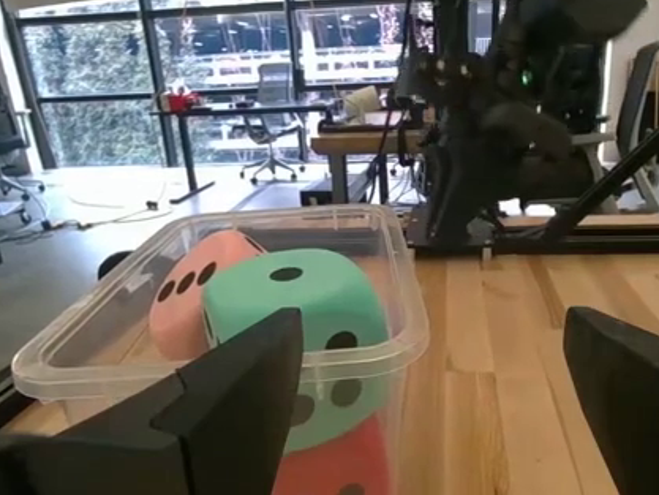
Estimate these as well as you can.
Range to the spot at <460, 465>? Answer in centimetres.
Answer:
Roughly 34.8 centimetres.
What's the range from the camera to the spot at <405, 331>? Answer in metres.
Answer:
Roughly 0.232 metres.
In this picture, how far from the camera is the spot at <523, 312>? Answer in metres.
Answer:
0.543 metres, roughly.
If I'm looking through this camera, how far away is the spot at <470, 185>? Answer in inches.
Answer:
Depth: 15.1 inches.
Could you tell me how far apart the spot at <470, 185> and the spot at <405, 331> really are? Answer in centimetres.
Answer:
Around 19.0 centimetres.
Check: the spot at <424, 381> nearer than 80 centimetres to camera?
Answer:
Yes
